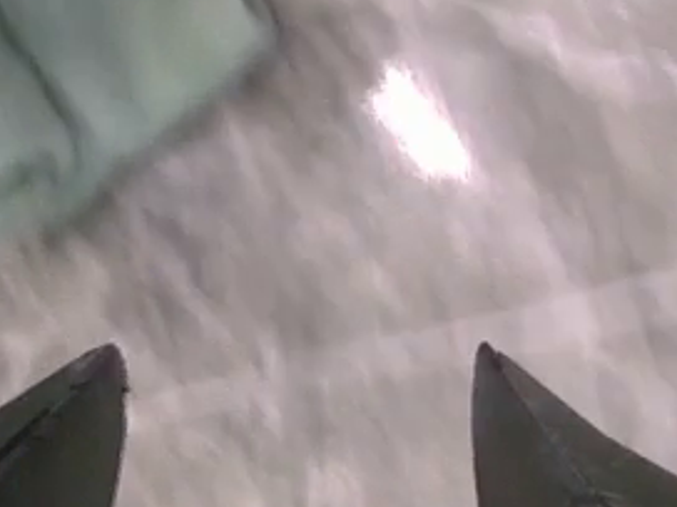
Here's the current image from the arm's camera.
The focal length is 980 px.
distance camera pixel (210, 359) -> 328 mm.
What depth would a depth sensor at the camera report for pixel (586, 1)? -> 254 mm.
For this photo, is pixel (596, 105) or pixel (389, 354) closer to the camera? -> Pixel (596, 105).
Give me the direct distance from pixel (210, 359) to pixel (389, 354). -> 66 mm.
